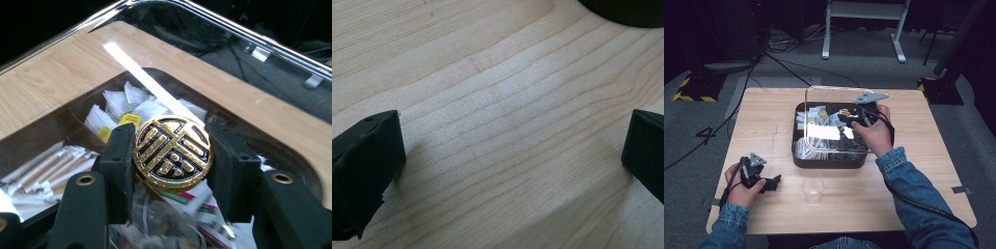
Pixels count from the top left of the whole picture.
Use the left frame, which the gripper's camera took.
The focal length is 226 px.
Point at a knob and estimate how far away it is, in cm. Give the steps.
Location: (172, 152)
Endpoints: (173, 115), (173, 190)
Span in pixels = 190 - 115 = 75 px
Real span ≈ 3.3 cm
Depth = focal length * real span / span in pixels = 226 * 3.3 / 75 = 9.9 cm
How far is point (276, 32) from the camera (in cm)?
159.2
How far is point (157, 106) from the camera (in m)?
0.272
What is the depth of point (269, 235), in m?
0.064
